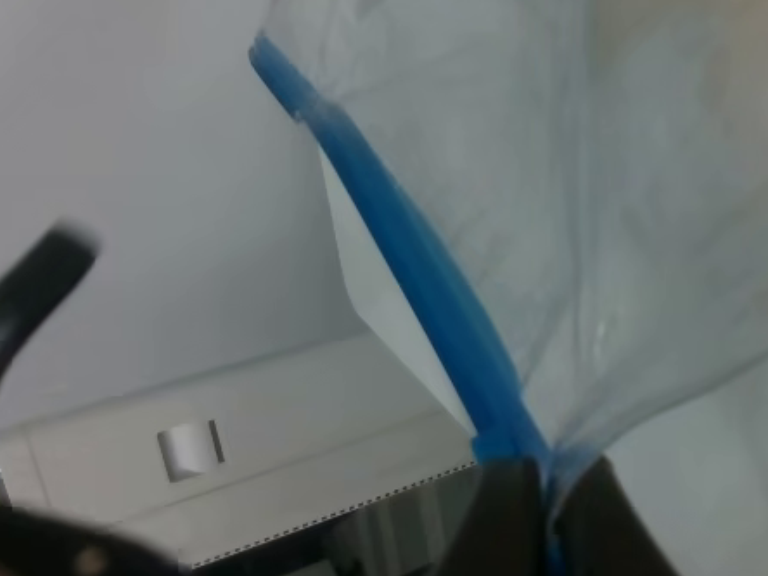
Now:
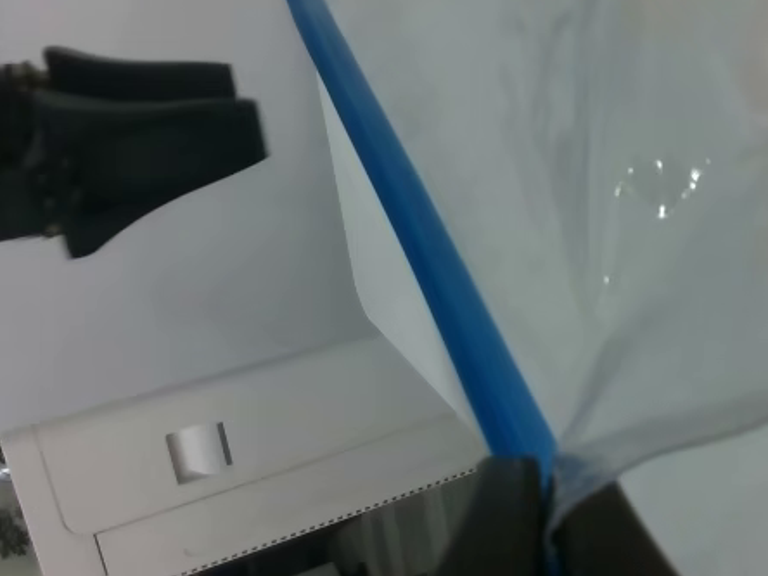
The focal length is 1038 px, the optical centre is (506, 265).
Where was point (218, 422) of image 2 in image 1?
[209, 420]
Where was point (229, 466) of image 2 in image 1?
[220, 463]
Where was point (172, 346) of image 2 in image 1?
[161, 345]
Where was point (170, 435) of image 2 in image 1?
[161, 433]
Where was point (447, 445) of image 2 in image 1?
[436, 441]
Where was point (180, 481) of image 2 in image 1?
[172, 479]
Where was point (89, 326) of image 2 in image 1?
[77, 325]
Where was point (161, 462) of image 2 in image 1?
[153, 460]
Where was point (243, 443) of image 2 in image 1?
[234, 441]
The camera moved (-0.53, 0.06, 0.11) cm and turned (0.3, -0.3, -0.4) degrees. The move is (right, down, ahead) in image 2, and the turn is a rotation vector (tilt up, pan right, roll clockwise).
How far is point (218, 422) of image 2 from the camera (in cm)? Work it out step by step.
In image 1: (209, 420)
Lens distortion: small
Without the rotation = (209, 420) rotated by (-0.3, 0.3, 0.4) degrees = (214, 423)
Disparity in x = 214 - 218 = -4 px, too small to triangulate
Estimated depth ≈ 125.1 cm
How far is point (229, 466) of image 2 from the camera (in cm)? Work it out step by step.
In image 1: (220, 463)
Lens distortion: small
Without the rotation = (220, 463) rotated by (-0.3, 0.3, 0.4) degrees = (224, 466)
Disparity in x = 224 - 229 = -5 px, too small to triangulate
Estimated depth ≈ 127.0 cm
